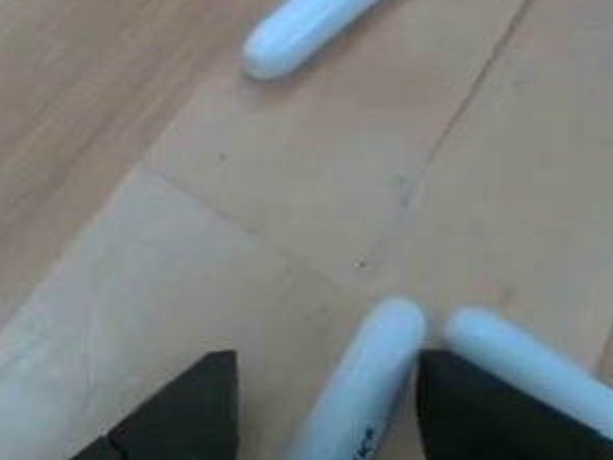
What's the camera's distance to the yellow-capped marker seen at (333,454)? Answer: 0.085 m.
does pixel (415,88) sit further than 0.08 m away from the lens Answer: Yes.
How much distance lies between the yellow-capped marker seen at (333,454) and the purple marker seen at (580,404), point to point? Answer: 0.032 m.
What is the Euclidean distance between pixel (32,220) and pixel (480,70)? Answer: 0.071 m.
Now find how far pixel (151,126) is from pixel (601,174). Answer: 0.067 m.
